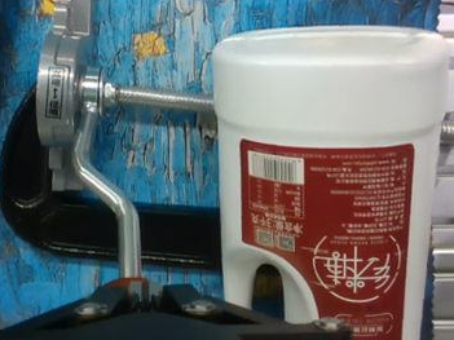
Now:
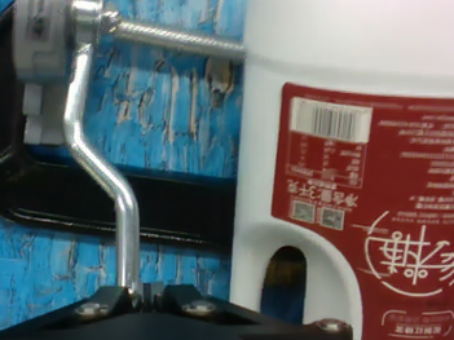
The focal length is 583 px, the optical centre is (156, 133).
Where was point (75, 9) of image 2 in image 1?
[83, 88]
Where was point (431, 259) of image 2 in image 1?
[365, 272]
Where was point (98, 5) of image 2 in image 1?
[100, 84]
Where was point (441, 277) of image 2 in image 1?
[376, 286]
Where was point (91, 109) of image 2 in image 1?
[104, 158]
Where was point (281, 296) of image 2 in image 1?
[275, 306]
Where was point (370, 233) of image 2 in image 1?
[315, 253]
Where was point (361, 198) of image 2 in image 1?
[305, 226]
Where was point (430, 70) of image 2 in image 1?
[345, 127]
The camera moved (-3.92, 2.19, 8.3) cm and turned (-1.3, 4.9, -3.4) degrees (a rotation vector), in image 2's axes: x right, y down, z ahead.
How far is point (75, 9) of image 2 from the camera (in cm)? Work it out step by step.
Match in image 1: (83, 88)
Lens distortion: small
With the camera's turn undone = (83, 88) rotated by (1.3, -4.9, 3.4) degrees = (35, 68)
Shift in y = 68 - 9 = 59 px
Pixels from centre = 68 - 133 = -65 px
Depth = (focal length × move down - pixels from centre × move ahead) / shift = (583 × 2.19 - (-65) × 8.3) / 59 = (1276.77 - (-539.5)) / 59 = 1816.27 / 59 = 30.8 cm
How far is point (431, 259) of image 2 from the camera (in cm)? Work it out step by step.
Match in image 1: (365, 272)
Lens distortion: small
With the camera's turn undone = (365, 272) rotated by (1.3, -4.9, 3.4) degrees = (302, 265)
Shift in x = 302 - 431 = -129 px
Pixels from centre = 302 - 156 = 146 px
Depth = (focal length × move right - pixels from centre × move ahead) / shift = (583 × (-3.92) - 146 × 8.3) / (-129) = (-2285.36 - 1211.8) / (-129) = -3497.16 / (-129) = 27.1 cm
